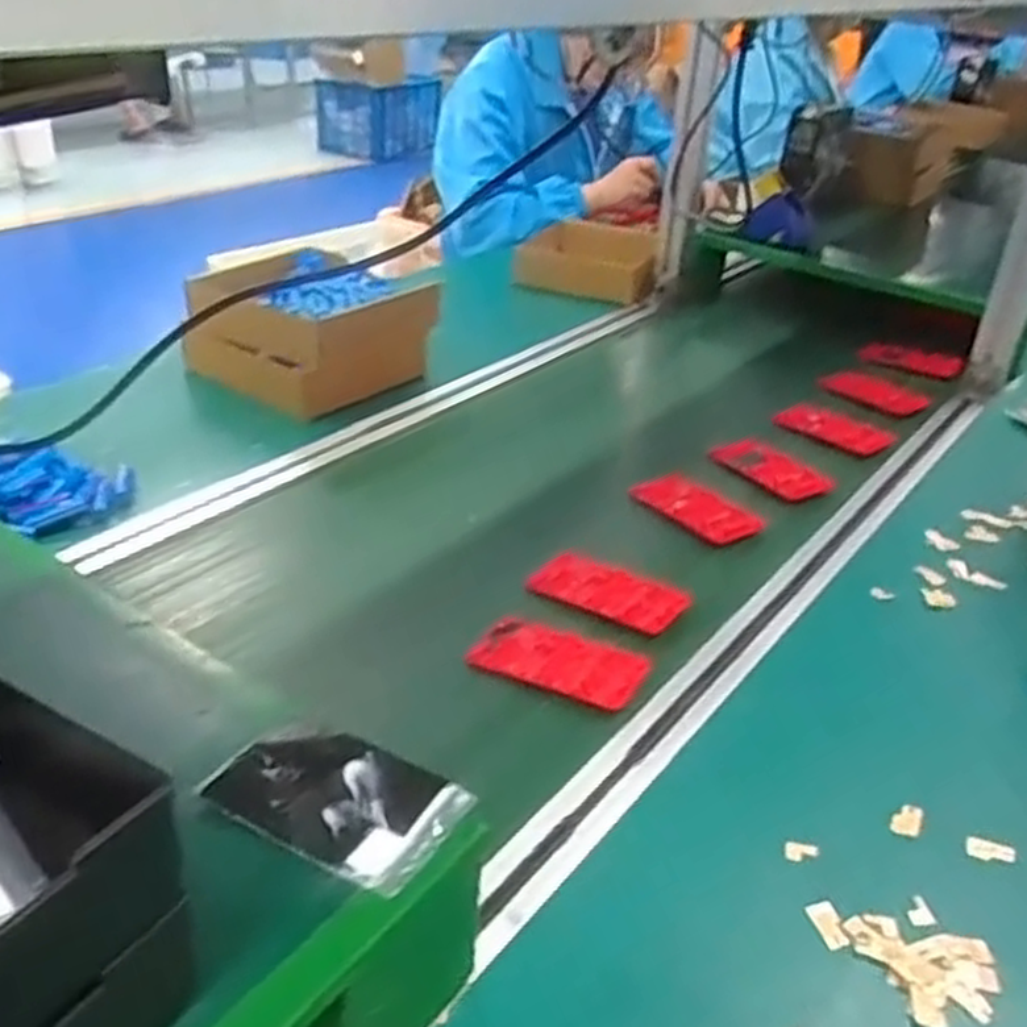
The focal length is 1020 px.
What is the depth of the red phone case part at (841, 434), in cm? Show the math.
Opposite edges: (782, 410), (886, 448)
Actual size ≈ 12.3 cm
Apparent size = √((886 − 782)² + (448 − 410)²) = 111 px
Distance from the camera = focal length × actual size / apparent size = 1020 × 12.3 / 111 = 113.0 cm
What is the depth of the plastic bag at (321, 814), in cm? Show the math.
Opposite edges: (239, 752), (437, 849)
Actual size ≈ 10.2 cm
Apparent size = √((437 − 239)² + (849 − 752)²) = 220 px
Distance from the camera = focal length × actual size / apparent size = 1020 × 10.2 / 220 = 47.3 cm
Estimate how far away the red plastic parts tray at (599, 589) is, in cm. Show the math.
Opposite edges: (541, 566), (679, 618)
Actual size ≈ 11.8 cm
Apparent size = √((679 − 541)² + (618 − 566)²) = 147 px
Distance from the camera = focal length × actual size / apparent size = 1020 × 11.8 / 147 = 81.9 cm
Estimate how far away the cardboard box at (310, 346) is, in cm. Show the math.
Opposite edges: (185, 302), (426, 363)
Actual size ≈ 27.4 cm
Apparent size = √((426 − 185)² + (363 − 302)²) = 249 px
Distance from the camera = focal length × actual size / apparent size = 1020 × 27.4 / 249 = 112.2 cm
